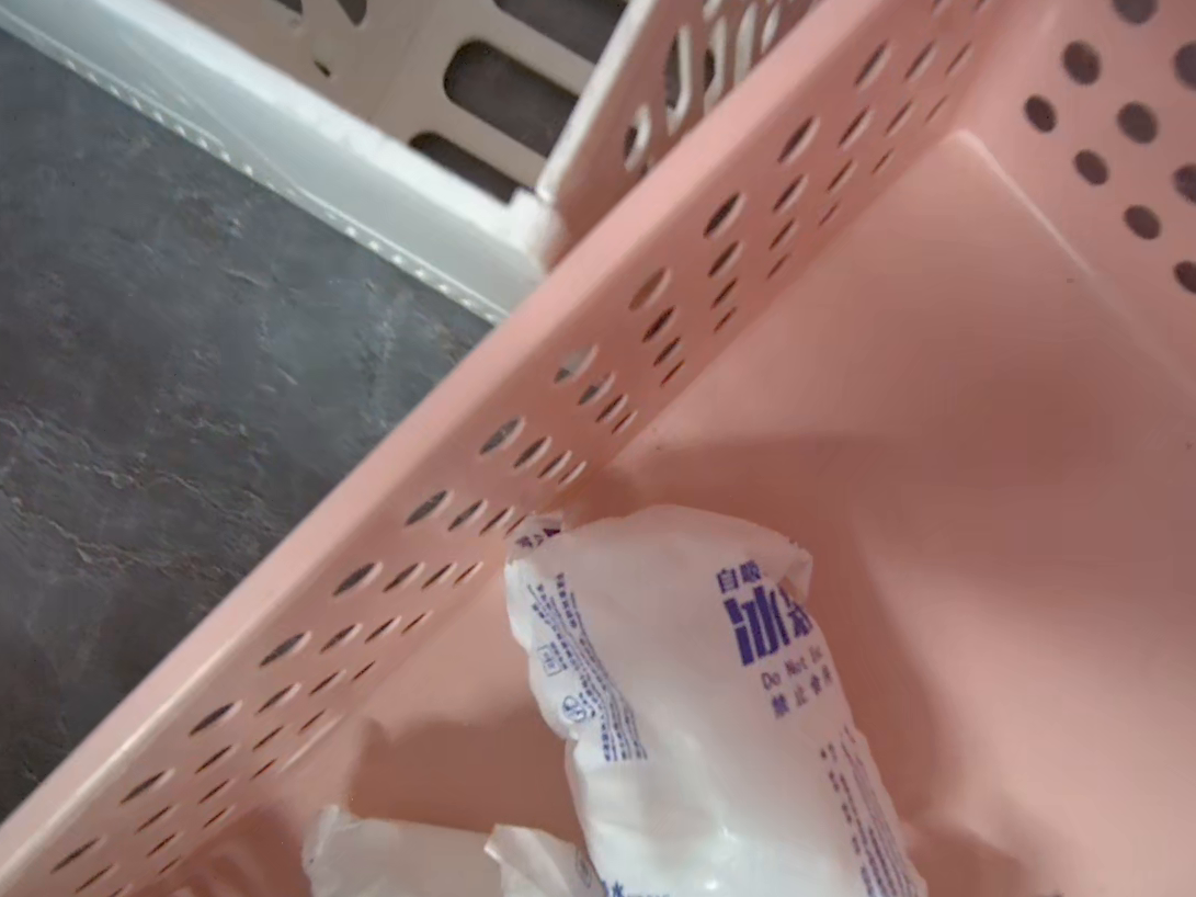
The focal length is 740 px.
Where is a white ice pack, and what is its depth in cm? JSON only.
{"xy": [738, 817], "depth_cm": 13.0}
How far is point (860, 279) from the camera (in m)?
0.174
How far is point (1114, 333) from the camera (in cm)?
17.0
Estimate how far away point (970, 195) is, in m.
0.172
